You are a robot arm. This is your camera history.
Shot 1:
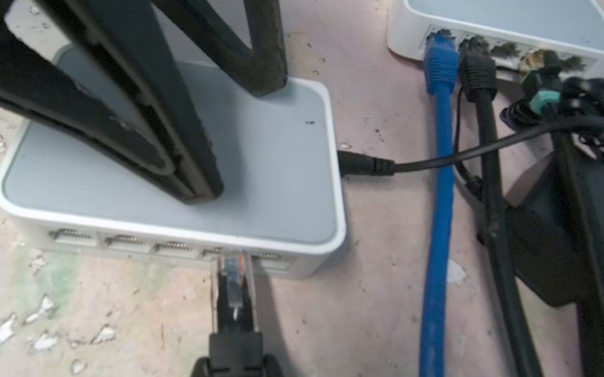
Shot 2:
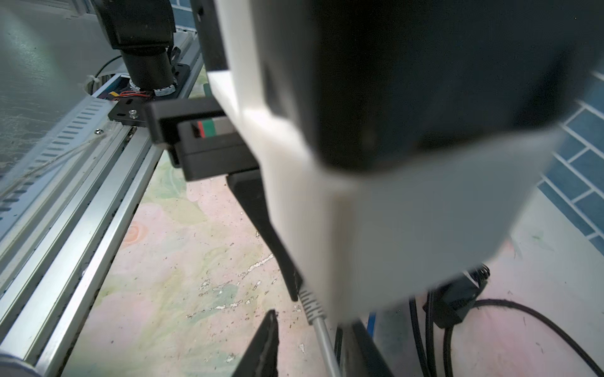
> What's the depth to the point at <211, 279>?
218 millimeters.
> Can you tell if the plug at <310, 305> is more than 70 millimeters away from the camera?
Yep.
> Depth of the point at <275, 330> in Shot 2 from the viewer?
81 millimeters.
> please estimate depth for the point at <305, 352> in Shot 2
196 millimeters.
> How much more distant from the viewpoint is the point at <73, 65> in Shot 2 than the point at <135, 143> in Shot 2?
75 millimeters.
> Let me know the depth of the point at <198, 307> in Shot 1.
111 millimeters.
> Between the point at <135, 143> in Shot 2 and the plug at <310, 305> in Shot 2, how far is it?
342 millimeters.
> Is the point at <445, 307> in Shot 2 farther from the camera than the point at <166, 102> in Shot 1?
Yep.
